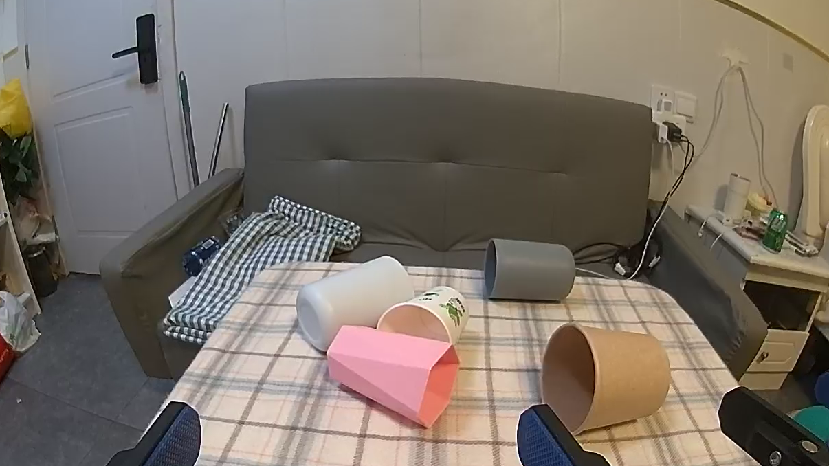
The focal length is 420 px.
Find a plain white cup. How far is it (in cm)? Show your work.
Location: (356, 296)
Edges: (299, 326), (406, 272)
Apparent size = √((406 - 299)² + (326 - 272)²) = 120 px
Physical size ≈ 11.8 cm
Depth = focal length × physical size / apparent size = 420 × 11.8 / 120 = 41.3 cm
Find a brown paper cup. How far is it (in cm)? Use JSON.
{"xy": [600, 377], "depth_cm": 26.2}
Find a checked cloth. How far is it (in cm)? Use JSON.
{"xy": [291, 231], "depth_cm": 106.3}
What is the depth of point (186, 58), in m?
1.17
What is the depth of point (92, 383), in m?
1.11
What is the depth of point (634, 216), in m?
0.97
